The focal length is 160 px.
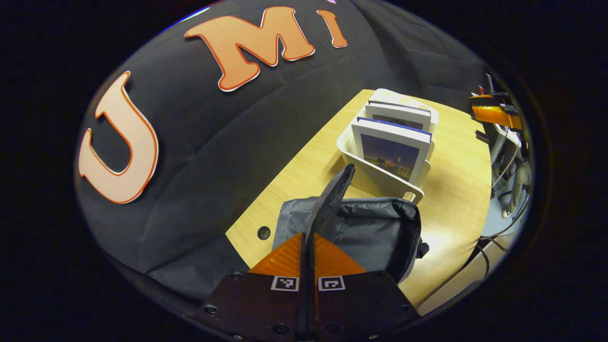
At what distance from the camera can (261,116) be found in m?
0.378

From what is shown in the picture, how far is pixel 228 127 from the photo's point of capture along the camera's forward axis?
1.043 ft

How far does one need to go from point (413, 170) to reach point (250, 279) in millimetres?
343

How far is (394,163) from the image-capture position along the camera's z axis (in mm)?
294

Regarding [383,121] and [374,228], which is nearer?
[383,121]

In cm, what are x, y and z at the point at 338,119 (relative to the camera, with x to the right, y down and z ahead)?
(15.7, -27.6, 62.6)

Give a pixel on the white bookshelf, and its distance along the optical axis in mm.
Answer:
(375, 178), 308 mm

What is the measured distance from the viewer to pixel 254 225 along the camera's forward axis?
1.545ft

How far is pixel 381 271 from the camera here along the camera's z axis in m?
0.063

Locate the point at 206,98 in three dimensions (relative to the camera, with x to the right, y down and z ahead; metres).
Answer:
(-0.208, -0.184, 0.238)

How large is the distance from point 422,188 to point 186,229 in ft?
2.365

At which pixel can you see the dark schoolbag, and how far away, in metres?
(375, 228), 0.314 metres

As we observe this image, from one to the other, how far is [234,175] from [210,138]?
147mm

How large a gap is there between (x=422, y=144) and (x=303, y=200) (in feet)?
1.167

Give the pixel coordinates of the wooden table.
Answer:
(456, 190)

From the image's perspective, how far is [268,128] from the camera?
41.8cm

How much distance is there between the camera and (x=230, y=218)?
0.477 m

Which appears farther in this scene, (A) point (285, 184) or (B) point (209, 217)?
(A) point (285, 184)

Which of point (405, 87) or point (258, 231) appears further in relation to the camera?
point (405, 87)

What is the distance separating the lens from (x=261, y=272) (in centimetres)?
7.4
